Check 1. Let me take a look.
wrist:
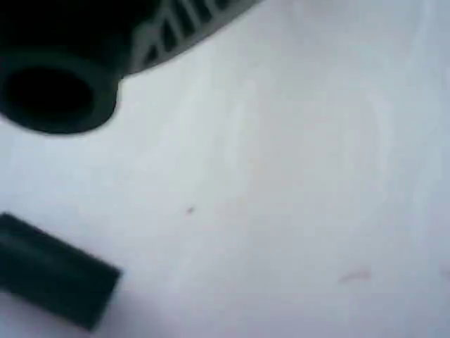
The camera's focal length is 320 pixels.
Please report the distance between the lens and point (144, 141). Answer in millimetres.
Close to 228 millimeters.

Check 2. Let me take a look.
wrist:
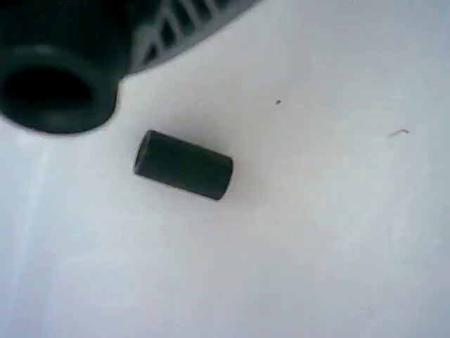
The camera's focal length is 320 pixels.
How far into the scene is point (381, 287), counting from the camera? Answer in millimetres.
It's about 248 millimeters away.

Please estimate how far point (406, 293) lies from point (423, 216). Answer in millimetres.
Roughly 64 millimeters in a straight line.

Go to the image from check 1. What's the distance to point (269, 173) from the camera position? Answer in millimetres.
It's 230 millimeters away.

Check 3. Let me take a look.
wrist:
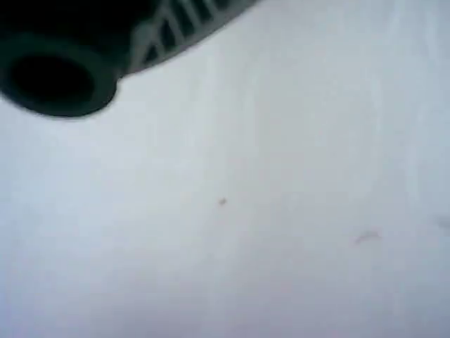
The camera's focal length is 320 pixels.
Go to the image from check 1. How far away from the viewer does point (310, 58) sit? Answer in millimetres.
Its depth is about 206 millimeters.

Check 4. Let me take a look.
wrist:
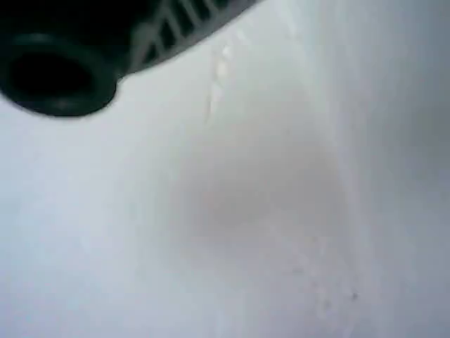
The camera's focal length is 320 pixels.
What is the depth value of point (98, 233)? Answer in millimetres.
About 236 millimeters.

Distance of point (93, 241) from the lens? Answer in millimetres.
That's 237 millimeters.

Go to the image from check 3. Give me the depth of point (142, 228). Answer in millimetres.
The camera is 267 millimeters from point (142, 228).

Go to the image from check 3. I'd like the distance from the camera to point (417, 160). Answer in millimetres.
About 237 millimeters from the camera.

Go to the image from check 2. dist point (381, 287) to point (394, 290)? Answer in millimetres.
I'd say 10 millimeters.

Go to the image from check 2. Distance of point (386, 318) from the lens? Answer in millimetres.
Point (386, 318) sits about 241 millimeters away.

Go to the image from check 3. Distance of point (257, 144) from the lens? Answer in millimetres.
About 244 millimeters from the camera.

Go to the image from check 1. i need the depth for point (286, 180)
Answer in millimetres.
Maybe 231 millimeters.

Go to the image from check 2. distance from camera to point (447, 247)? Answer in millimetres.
About 254 millimeters.

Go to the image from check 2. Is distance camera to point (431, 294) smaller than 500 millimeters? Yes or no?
yes

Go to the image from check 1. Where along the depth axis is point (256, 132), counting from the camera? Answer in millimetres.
The depth is 222 millimeters.

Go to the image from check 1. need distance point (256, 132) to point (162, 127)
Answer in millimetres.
About 66 millimeters.

